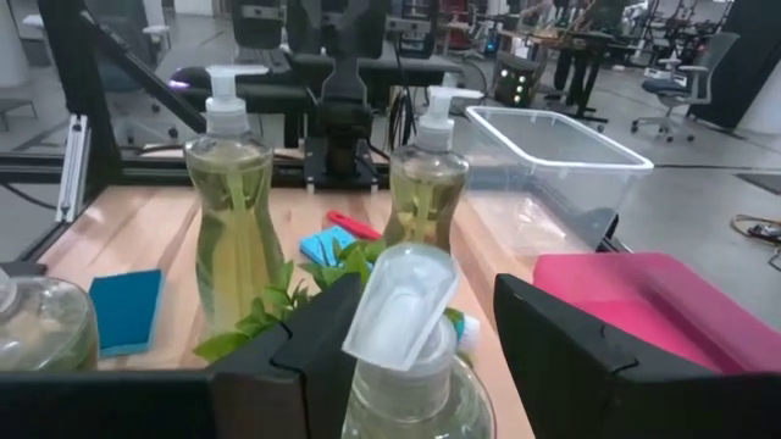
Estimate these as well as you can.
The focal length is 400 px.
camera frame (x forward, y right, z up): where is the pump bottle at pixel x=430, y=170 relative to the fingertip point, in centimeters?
(18.4, 1.8, 5.5)
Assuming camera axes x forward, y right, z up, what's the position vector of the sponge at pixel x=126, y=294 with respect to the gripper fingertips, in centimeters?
(29.4, -28.2, -5.8)
